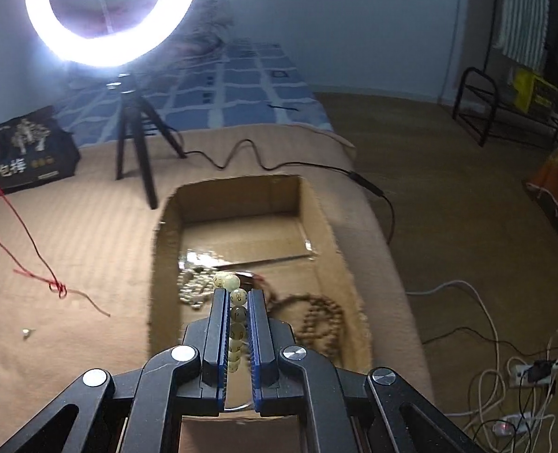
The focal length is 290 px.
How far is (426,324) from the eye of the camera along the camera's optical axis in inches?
24.37

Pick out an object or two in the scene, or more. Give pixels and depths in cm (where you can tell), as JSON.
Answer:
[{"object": "dark printed bag", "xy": [26, 149], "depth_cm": 38.4}, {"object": "cream bead bracelet", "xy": [237, 324]}, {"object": "pale bead strand", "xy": [197, 286]}, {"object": "brown bead necklace", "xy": [321, 314]}, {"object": "tripod", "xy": [142, 155], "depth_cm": 37.1}, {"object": "open cardboard box", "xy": [319, 210], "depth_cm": 30.8}]

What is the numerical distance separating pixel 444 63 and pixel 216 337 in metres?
2.073

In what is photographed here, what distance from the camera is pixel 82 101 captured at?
2.537 ft

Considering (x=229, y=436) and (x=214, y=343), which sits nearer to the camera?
(x=214, y=343)

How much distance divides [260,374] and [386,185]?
1030mm

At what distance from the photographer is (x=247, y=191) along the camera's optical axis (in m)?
0.354

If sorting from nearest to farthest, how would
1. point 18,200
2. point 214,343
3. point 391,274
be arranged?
point 214,343 → point 391,274 → point 18,200

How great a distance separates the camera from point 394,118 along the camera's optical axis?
1402 mm

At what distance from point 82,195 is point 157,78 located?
0.671m

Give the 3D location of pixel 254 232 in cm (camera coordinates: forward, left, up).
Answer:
(35.5, 3.0, -0.8)

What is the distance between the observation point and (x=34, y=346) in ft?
0.736

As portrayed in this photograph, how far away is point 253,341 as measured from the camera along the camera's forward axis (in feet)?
0.285

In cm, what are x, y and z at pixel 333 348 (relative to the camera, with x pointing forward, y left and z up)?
(24.9, -5.3, -11.3)

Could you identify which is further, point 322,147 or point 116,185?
point 322,147

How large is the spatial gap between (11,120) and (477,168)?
5.440ft

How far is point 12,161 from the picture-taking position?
37.9 centimetres

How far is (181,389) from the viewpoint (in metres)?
0.066
